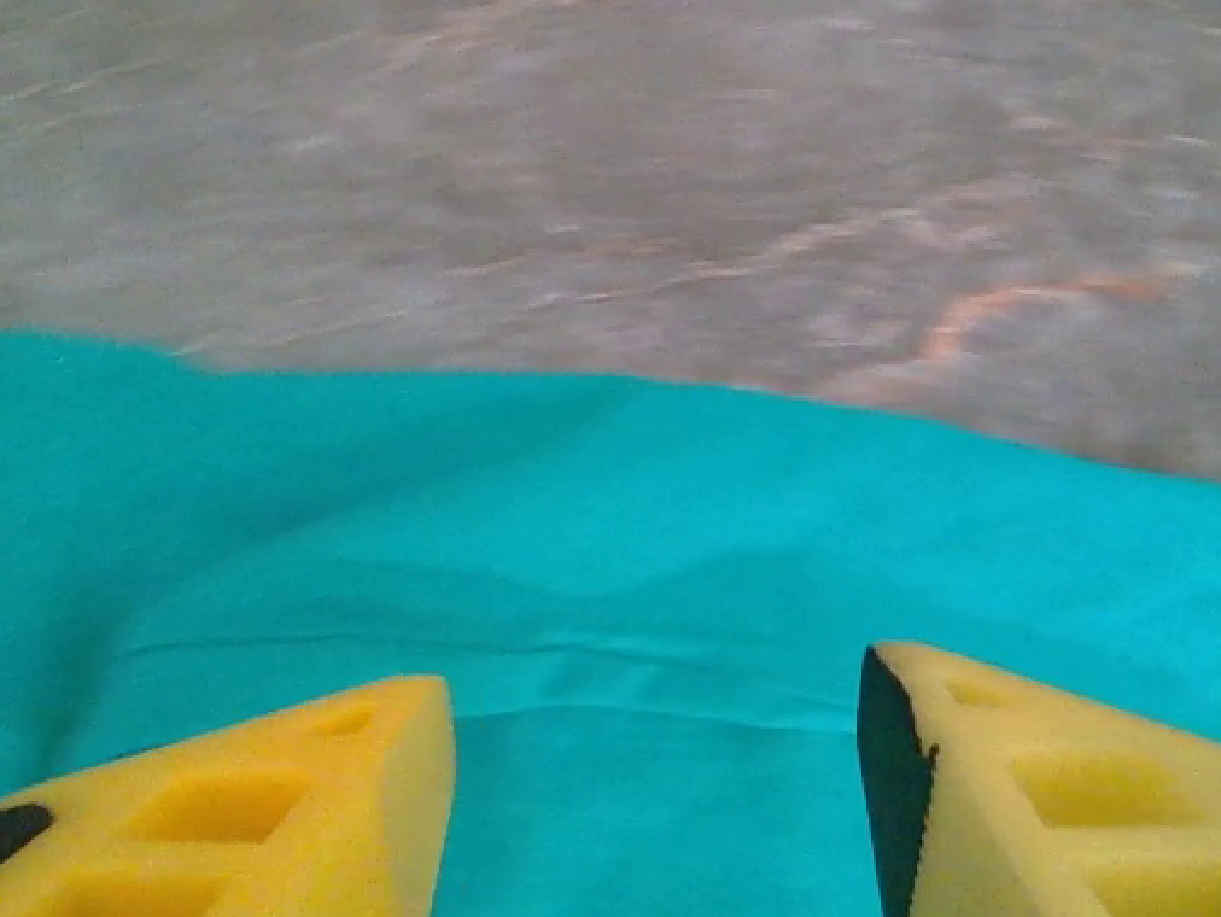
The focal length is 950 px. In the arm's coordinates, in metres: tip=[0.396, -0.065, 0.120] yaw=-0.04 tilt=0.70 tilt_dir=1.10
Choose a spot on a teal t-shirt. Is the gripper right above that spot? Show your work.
Teal t-shirt: pixel (606, 561)
Where the gripper would land: (491, 605)
Offset right in the image ≈ 0.024 m
Offset up in the image ≈ 0.008 m
Image right, in the arm's axes = (cos(yaw), sin(yaw)) = (cos(-0.04), sin(-0.04)) = (0.999, -0.040)
Image up, in the arm's axes = (-sin(yaw), cos(yaw)) = (0.040, 0.999)
Move = offset right × image right + offset up × image up = 0.024 × (0.999, -0.040) + 0.008 × (0.040, 0.999) = (0.024, 0.007) m
New position = tip + move = (0.396, -0.065) + (0.024, 0.007) = (0.420, -0.058) m
Length of the move = √(0.024² + 0.007²) = 0.025 m
Lined up (within 0.02 m)? 0.025 ≥ 0.02, so no
